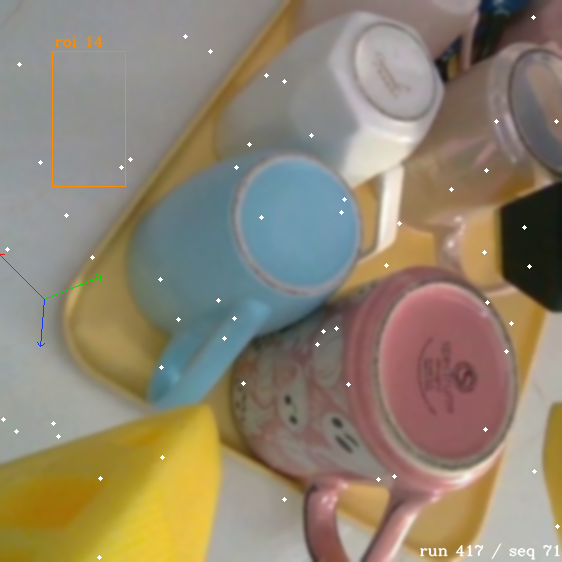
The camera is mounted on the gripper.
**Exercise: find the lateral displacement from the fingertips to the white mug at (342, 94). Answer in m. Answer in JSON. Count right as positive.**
{"right_m": -0.015}

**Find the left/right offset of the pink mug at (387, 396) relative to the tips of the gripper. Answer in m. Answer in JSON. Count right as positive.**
{"right_m": 0.003}

